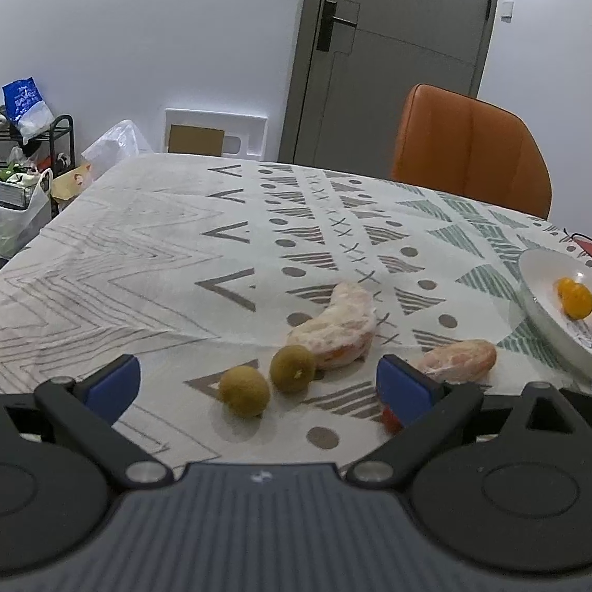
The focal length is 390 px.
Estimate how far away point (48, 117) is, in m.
1.488
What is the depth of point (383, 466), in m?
0.060
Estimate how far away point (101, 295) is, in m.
0.251
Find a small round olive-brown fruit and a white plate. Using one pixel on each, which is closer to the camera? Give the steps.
Small round olive-brown fruit: pixel (242, 388), depth: about 18.7 cm
White plate: pixel (538, 273), depth: about 33.2 cm
Comparison: 18.7 < 33.2
Closer: small round olive-brown fruit
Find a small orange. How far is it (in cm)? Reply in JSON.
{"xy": [578, 301], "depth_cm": 29.1}
